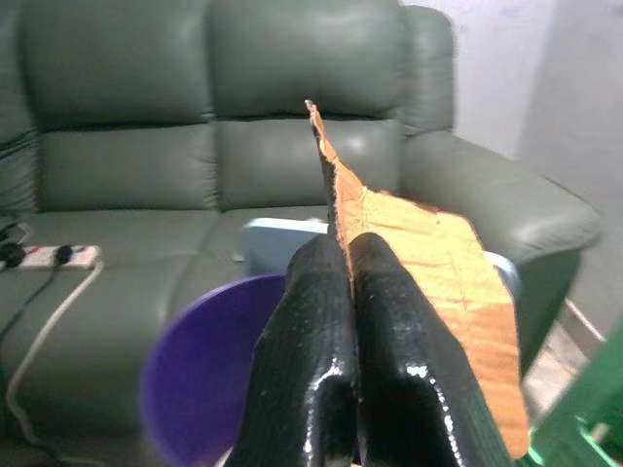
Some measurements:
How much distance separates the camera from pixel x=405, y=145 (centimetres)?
Around 109.0 centimetres
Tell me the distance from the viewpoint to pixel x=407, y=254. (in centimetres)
Around 14.9 centimetres
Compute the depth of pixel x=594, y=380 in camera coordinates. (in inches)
Around 24.7 inches
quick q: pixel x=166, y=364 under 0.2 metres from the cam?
Nope
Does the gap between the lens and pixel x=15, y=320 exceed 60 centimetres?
Yep
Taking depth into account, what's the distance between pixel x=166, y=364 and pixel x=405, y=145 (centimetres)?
Around 86.6 centimetres
